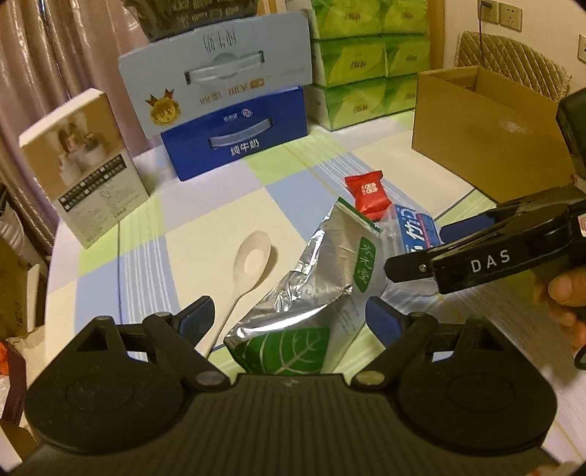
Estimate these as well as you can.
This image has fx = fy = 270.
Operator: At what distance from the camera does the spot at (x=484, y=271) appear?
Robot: 114 mm.
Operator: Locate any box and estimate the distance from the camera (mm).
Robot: (x=487, y=139), 259 mm
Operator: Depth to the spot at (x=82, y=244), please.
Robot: 309 mm.
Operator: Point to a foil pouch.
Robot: (x=322, y=293)
